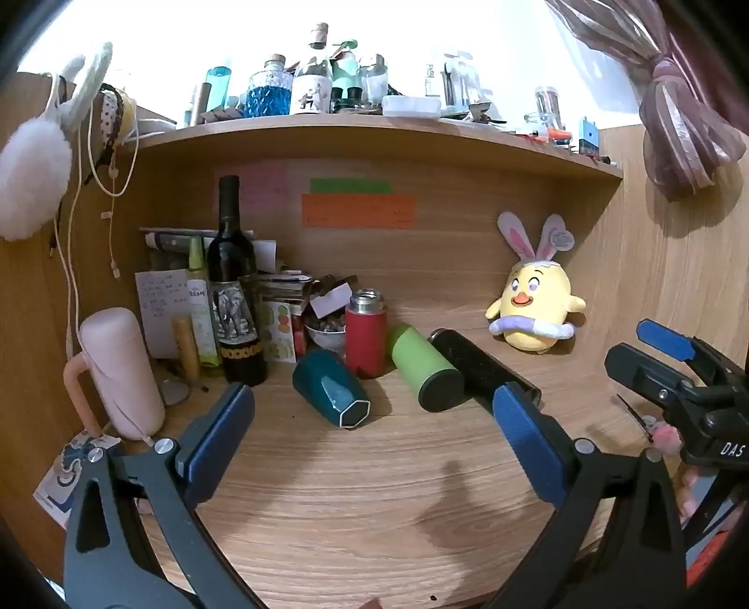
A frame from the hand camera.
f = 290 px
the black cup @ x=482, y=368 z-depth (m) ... 0.351
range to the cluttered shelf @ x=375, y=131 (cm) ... 29.5
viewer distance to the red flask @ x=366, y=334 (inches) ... 15.8
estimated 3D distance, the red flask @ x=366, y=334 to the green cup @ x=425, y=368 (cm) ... 9.7
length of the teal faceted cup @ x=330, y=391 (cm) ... 11.0
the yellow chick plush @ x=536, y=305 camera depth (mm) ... 454
